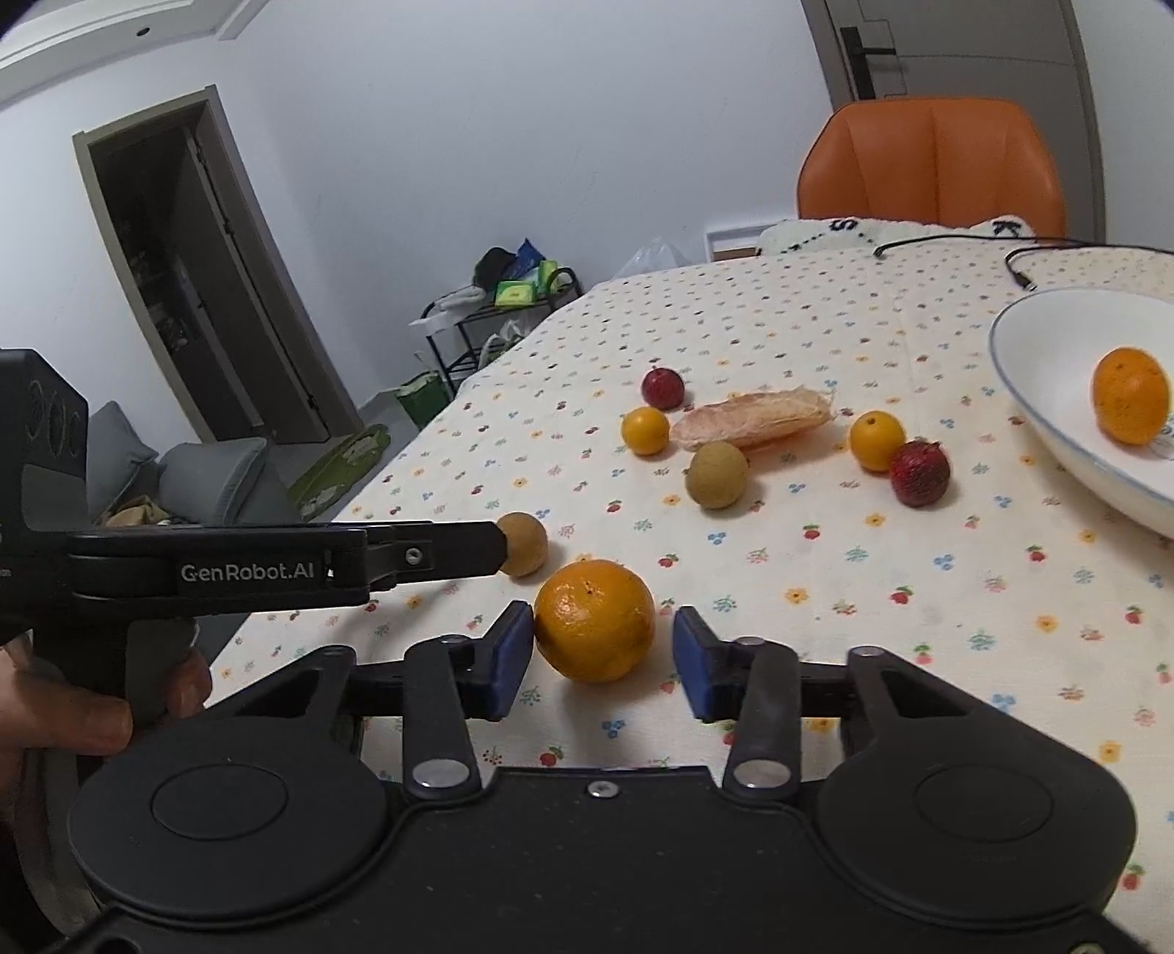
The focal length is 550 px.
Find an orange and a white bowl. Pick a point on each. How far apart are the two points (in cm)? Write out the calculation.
Orange: pixel (593, 610), depth ≈ 14.0 cm
White bowl: pixel (1049, 343), depth ≈ 20.8 cm
Offset across the image ≈ 25.8 cm
Depth offset = 20.8 - 14.0 = 6.8 cm
Total distance = √(offset across the image² + depth offset²) = √(25.8² + 6.8²) = 26.7 cm
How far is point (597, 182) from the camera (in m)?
1.701
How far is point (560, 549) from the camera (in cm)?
24.0
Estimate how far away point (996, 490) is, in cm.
18.1
